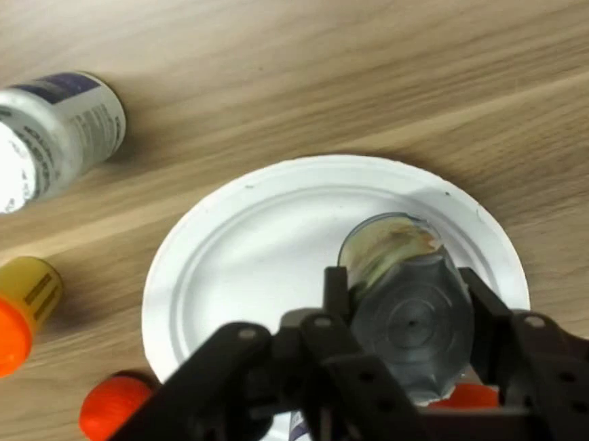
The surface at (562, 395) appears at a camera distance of 8.9 centimeters.
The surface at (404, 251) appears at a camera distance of 16.1 centimeters.
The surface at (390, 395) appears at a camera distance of 9.0 centimeters.
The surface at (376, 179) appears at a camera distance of 24.1 centimeters.
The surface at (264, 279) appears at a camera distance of 28.7 centimeters.
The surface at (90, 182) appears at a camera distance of 27.5 centimeters.
